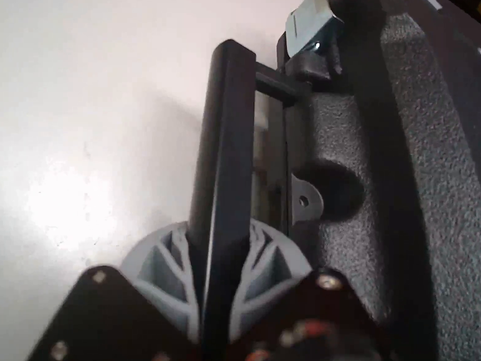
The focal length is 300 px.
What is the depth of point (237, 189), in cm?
10.9
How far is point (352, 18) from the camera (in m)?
0.149
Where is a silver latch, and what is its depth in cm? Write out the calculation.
Position in the image: (308, 22)
Edge pixels: (287, 51), (330, 5)
Size in pixels = sqrt((330 - 287)**2 + (51 - 5)**2) = 63 px
Physical size ~ 3.4 cm
Depth = focal length * physical size / size in pixels = 300 * 3.4 / 63 = 16.2 cm
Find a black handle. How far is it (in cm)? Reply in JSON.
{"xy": [222, 172], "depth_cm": 10.9}
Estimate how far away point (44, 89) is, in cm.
16.3
